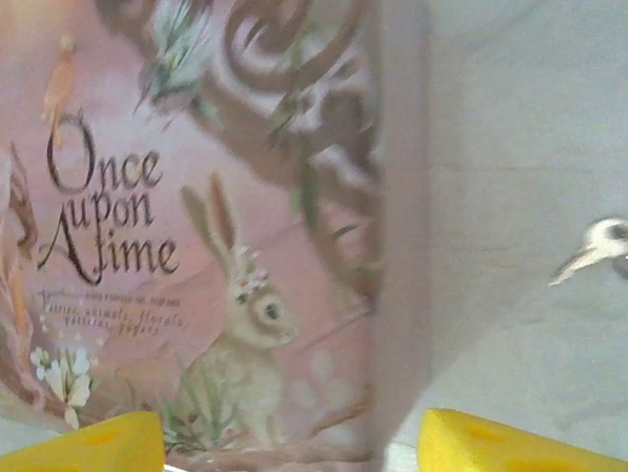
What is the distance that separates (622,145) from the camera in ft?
0.555

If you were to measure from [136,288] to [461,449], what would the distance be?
118 mm

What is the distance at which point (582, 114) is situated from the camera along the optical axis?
0.173 meters

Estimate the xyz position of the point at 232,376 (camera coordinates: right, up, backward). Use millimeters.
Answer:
(-24, -42, -140)

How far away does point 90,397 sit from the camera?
6.67 inches

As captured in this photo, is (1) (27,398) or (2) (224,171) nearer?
(2) (224,171)

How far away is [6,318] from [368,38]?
0.180 meters

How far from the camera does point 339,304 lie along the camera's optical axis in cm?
12.4

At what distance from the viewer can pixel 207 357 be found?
144 mm

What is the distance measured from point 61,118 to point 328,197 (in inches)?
4.25

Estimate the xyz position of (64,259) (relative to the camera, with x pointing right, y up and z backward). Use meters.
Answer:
(-0.093, -0.009, -0.171)

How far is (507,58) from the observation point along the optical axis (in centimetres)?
18.2

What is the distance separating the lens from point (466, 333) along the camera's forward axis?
0.638 feet

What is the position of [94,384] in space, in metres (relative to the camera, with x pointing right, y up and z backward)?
(-0.081, -0.055, -0.168)

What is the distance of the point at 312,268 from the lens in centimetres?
12.6

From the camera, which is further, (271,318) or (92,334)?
(92,334)

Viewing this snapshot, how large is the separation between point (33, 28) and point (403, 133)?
137 millimetres

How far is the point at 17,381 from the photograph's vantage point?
189mm

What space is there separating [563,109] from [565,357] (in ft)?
0.296

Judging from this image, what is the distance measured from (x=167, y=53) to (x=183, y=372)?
0.324 ft

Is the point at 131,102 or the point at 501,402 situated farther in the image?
the point at 501,402
